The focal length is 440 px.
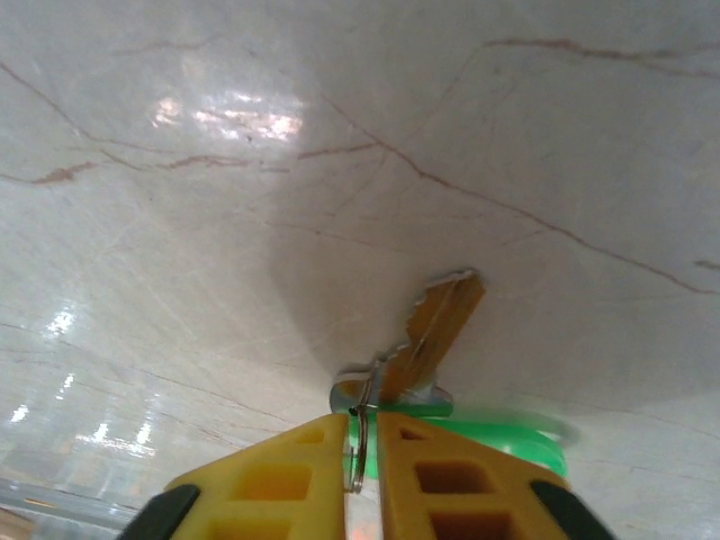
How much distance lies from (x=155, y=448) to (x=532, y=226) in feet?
0.489

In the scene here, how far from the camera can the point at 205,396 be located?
0.359 ft

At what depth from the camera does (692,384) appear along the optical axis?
0.230ft

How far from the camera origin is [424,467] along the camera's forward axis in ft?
0.232

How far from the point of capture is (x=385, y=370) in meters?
0.083

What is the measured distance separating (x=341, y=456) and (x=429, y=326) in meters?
0.026

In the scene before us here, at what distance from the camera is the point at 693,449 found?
0.281 feet

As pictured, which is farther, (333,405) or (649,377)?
(333,405)

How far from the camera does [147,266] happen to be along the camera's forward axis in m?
0.073

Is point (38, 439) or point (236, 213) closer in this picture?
point (236, 213)

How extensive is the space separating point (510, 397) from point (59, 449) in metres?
0.185

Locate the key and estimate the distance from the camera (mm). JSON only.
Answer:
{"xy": [441, 324], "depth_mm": 70}

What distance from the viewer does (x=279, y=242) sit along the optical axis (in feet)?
0.207

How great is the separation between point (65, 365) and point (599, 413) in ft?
0.402

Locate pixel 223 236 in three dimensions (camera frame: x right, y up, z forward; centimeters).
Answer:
(-1.9, 0.5, 6.4)

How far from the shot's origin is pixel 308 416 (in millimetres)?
107

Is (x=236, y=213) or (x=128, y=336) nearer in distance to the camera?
(x=236, y=213)

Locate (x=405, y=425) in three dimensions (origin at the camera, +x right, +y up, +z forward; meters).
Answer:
(0.009, -0.029, 0.082)
